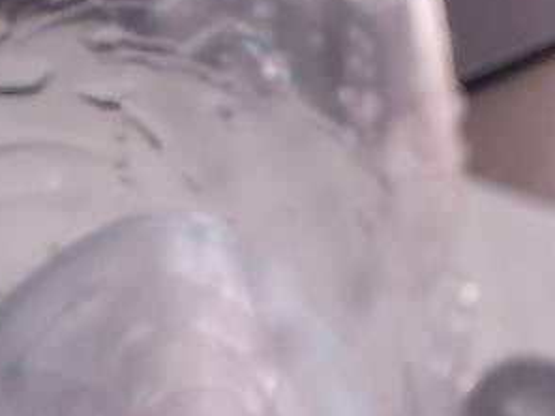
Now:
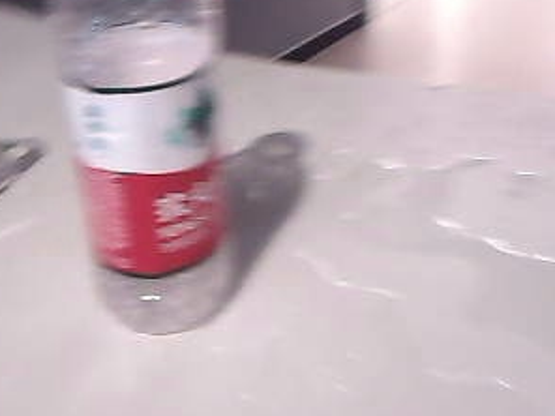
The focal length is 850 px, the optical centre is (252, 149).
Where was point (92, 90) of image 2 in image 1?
out of view
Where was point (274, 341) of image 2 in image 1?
out of view
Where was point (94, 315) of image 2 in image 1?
out of view
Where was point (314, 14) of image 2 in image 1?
[524, 24]
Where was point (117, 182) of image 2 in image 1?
out of view
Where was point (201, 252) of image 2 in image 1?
out of view
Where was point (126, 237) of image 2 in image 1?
out of view
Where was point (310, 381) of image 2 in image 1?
out of view
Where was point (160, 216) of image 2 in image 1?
out of view
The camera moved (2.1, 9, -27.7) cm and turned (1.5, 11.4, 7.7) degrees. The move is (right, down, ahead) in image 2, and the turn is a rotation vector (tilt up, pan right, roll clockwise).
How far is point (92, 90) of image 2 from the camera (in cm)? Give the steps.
In image 1: out of view, so can't triangulate
Depth: about 32.9 cm
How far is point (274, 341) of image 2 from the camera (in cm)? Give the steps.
In image 1: out of view, so can't triangulate
Depth: about 38.9 cm
